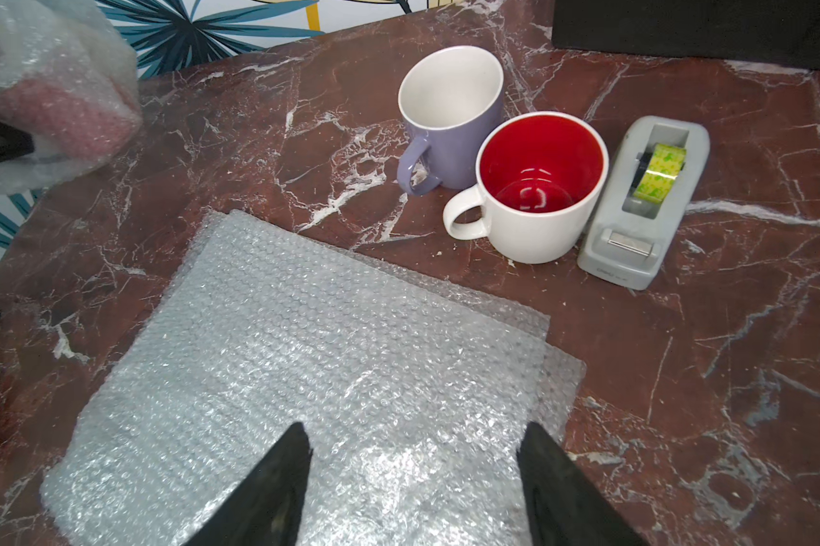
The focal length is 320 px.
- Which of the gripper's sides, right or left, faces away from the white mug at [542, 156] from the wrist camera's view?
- left
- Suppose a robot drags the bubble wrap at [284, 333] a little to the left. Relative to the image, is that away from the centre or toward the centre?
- away from the centre
